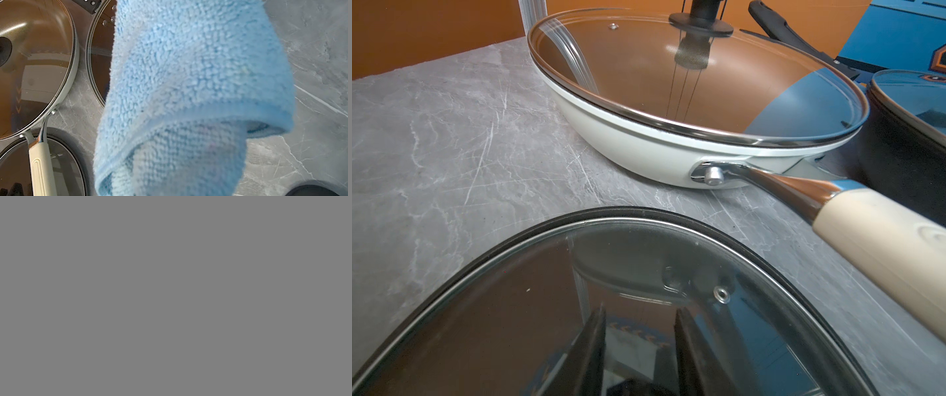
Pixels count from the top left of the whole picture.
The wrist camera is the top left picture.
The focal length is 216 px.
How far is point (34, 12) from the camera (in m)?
0.503
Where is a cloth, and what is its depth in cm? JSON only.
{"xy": [190, 78], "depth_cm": 7.3}
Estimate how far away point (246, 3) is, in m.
0.082
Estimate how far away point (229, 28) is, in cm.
7.7
